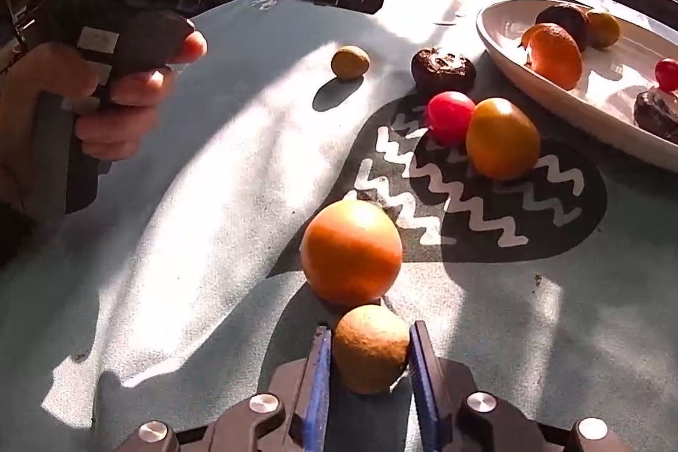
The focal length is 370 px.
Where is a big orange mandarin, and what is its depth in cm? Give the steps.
Location: (348, 244)
Opposite edges: (303, 270), (399, 234)
Span in the image = √((399 − 303)² + (270 − 234)²) = 103 px
Physical span ≈ 3.6 cm
Distance from the camera = focal length × physical span / span in the image = 370 × 3.6 / 103 = 12.9 cm
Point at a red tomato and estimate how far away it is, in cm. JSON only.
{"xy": [449, 111], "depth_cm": 19.0}
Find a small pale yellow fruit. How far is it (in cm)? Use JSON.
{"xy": [348, 64], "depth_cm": 24.5}
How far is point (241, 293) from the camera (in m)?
0.151
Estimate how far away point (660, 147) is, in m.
0.145
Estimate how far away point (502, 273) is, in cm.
15.0
